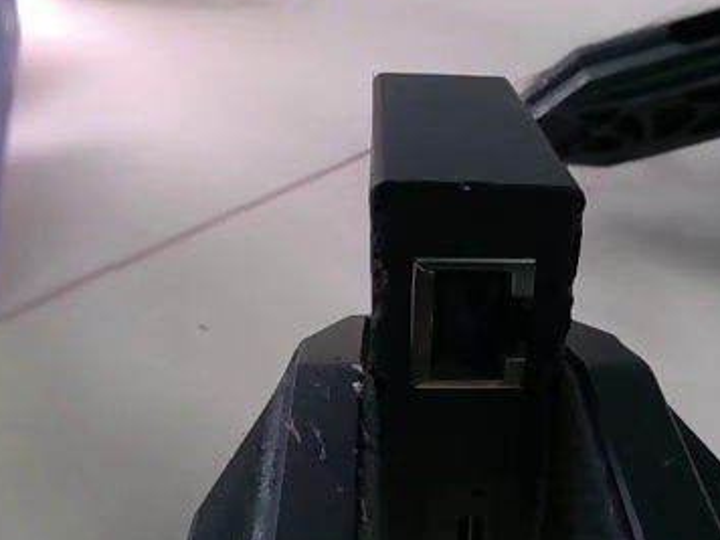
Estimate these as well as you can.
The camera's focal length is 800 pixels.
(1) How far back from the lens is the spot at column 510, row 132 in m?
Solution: About 0.087 metres.
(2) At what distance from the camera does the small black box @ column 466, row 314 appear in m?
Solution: About 0.077 metres.
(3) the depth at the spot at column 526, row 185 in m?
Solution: About 0.073 metres.
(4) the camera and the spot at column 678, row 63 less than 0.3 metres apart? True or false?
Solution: True.
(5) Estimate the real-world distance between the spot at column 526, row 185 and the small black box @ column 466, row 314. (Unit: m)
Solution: About 0.014 metres.
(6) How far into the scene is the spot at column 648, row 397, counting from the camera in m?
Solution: About 0.072 metres.
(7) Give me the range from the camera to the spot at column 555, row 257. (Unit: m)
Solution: About 0.075 metres.
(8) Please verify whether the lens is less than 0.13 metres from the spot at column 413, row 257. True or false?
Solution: True.
